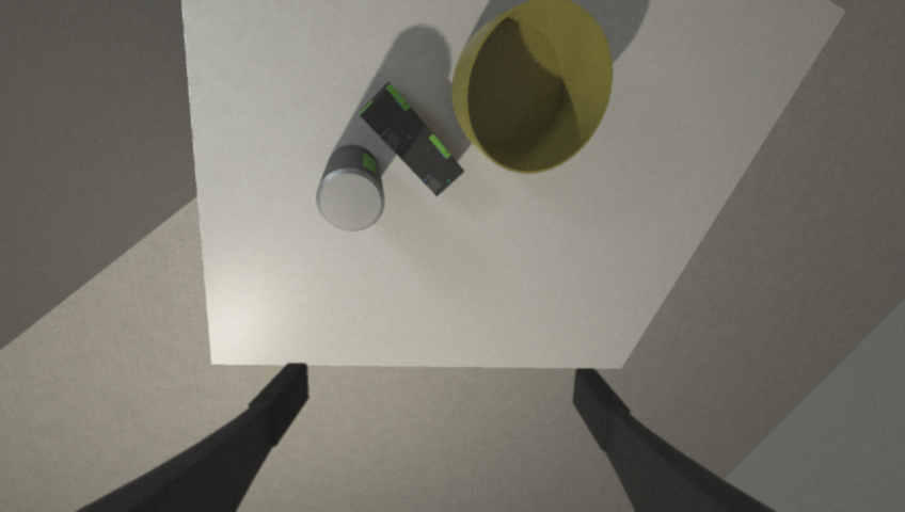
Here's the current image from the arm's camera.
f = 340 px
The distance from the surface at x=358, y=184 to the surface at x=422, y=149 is 11 centimetres.
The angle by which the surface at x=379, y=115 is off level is 0 degrees.
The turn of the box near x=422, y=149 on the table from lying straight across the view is 50 degrees.
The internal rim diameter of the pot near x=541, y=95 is 16 centimetres.
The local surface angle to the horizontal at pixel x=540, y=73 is 0 degrees.
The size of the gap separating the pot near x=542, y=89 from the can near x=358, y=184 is 11 centimetres.
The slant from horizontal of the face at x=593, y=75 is 88 degrees.
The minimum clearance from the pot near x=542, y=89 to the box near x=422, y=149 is 3 centimetres.
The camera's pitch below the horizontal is 58 degrees.
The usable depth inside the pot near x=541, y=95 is 9 centimetres.
